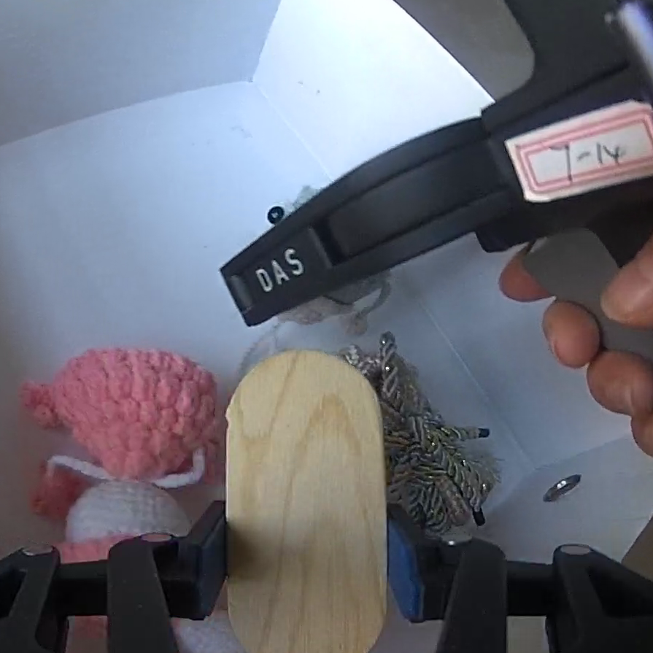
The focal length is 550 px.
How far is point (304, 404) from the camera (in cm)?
14.2
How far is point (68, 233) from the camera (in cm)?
24.1
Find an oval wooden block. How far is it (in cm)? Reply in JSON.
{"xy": [306, 463], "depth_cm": 13.9}
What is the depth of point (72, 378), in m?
0.187
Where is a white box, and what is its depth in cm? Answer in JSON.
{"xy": [18, 164], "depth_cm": 24.4}
